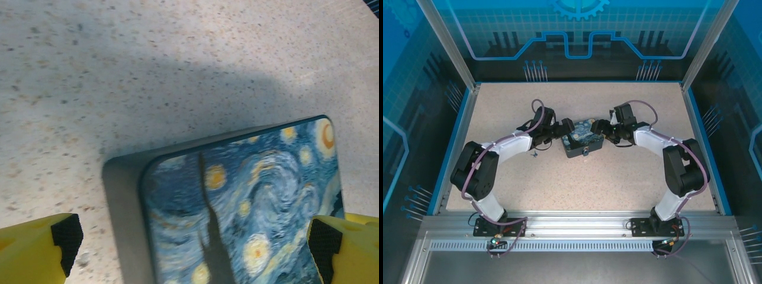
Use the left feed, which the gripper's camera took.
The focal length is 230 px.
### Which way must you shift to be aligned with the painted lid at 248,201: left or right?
right

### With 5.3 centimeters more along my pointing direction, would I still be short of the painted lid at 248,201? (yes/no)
no

